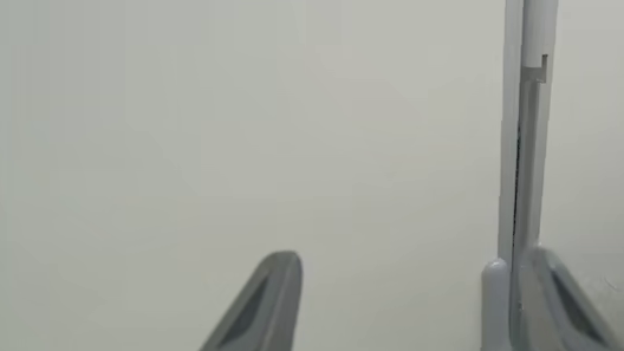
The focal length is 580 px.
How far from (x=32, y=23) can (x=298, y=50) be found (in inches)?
8.51

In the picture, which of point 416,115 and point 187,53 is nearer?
point 187,53

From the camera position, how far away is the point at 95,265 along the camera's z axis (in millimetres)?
567

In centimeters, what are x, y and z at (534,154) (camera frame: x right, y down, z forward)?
(28.8, -3.0, 71.5)

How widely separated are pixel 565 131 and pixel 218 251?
0.460 metres

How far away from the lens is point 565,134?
722 mm

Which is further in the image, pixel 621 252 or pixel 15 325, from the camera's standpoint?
pixel 621 252

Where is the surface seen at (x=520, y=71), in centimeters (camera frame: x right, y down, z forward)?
(25.4, -12.9, 68.2)

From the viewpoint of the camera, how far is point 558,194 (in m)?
0.747

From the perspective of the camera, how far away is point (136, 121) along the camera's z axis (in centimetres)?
54.8

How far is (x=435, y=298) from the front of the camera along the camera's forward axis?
0.717 metres

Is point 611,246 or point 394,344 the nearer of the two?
point 394,344

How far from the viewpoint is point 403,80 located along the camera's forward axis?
623mm

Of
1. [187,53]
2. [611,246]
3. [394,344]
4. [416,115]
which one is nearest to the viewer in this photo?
[187,53]

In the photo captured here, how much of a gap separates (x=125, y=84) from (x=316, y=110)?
0.566 ft

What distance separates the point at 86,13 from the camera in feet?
1.690

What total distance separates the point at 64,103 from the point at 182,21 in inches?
4.66

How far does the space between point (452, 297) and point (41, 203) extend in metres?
0.466

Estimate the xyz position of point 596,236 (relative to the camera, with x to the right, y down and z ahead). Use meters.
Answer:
(0.422, 0.089, 0.797)

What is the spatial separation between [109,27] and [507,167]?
0.459 m

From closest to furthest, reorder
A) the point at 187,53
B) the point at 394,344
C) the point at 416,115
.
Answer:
1. the point at 187,53
2. the point at 416,115
3. the point at 394,344

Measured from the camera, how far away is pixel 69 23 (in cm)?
51.3

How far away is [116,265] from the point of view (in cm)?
57.4
